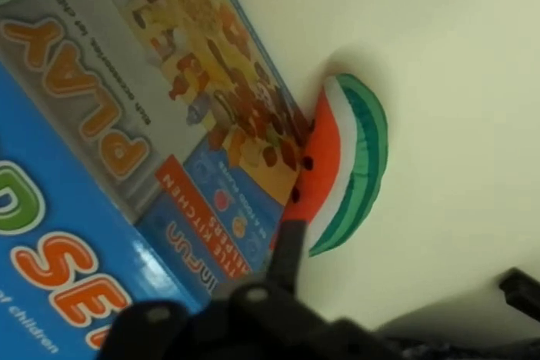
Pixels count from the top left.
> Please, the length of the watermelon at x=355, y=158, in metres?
0.107
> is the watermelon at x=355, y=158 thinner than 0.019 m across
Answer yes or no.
No
